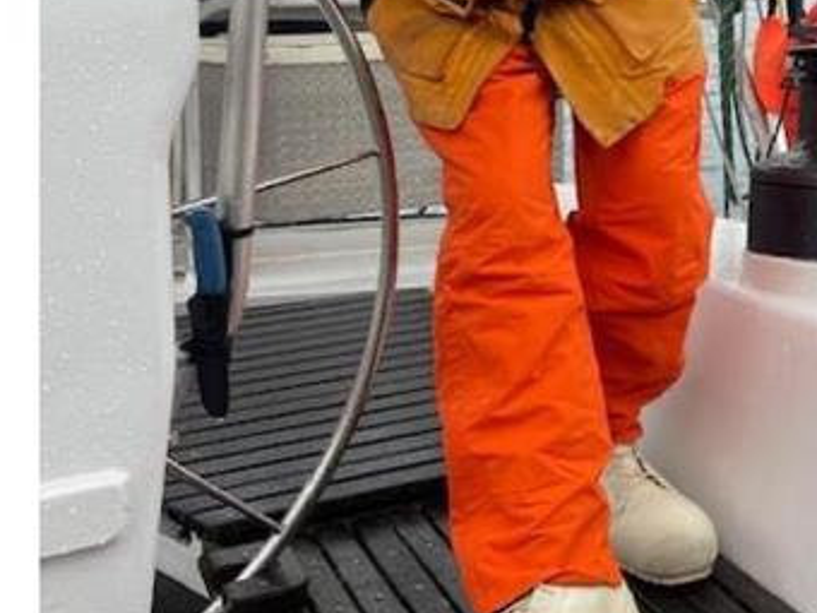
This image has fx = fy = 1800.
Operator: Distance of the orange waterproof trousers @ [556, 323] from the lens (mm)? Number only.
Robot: 1957
